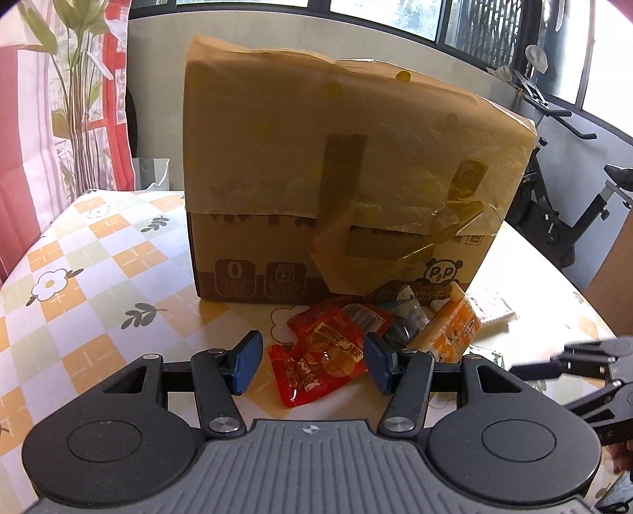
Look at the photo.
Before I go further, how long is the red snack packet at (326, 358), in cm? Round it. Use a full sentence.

The longest side of the red snack packet at (326, 358) is approximately 8 cm.

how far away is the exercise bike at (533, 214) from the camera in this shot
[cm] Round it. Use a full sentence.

In camera coordinates, the exercise bike at (533, 214) has a depth of 124 cm.

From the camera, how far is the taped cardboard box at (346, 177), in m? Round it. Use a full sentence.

Along the camera's viewing axis, the taped cardboard box at (346, 177) is 0.21 m out.

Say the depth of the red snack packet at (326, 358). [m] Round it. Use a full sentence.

Relative to the camera, the red snack packet at (326, 358) sits at a depth of 0.22 m.

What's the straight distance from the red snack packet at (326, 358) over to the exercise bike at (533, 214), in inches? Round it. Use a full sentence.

The distance separating the red snack packet at (326, 358) and the exercise bike at (533, 214) is roughly 62 in.

